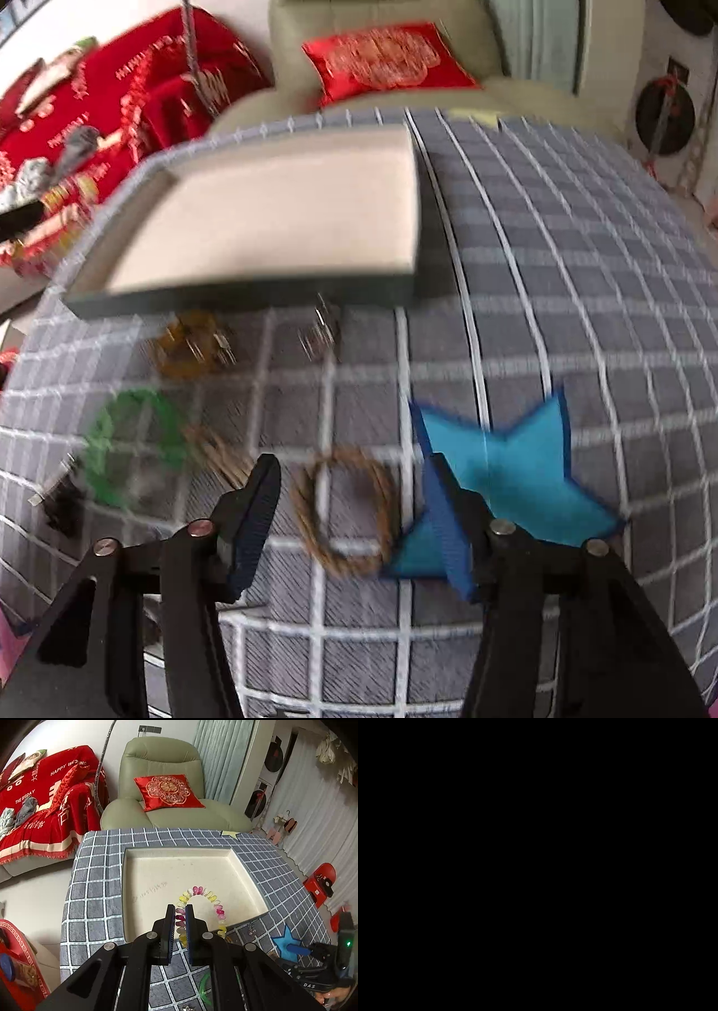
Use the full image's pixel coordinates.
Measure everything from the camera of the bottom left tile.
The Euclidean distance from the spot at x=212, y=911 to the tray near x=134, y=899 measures 15.3 cm.
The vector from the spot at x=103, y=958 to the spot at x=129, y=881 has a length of 23.0 cm.
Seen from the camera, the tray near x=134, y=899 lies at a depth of 24.6 cm.
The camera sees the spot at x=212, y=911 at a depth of 26.1 cm.
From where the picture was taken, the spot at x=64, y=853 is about 60.6 cm away.
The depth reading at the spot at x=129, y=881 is 26.9 cm.
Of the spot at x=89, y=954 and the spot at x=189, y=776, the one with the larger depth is the spot at x=189, y=776.
